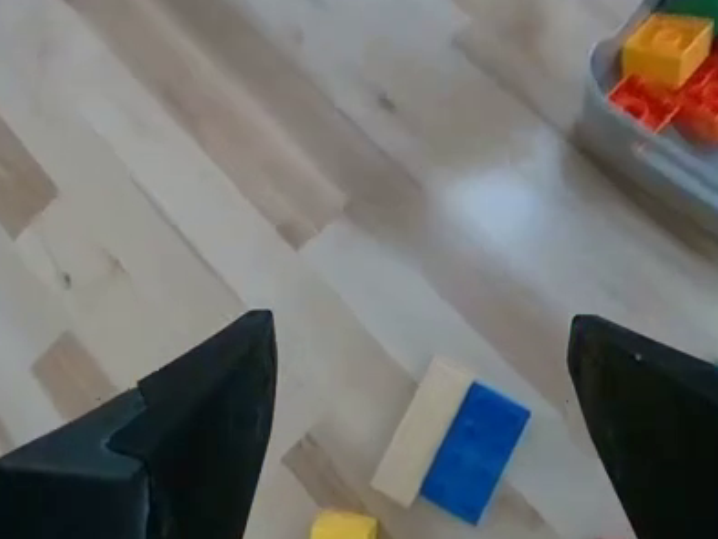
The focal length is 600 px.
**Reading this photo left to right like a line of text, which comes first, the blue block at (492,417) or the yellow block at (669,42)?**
The blue block.

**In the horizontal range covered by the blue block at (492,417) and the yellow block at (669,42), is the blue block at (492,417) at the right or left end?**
Left.

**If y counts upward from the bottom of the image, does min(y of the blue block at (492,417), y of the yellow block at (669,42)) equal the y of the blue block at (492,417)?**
Yes.

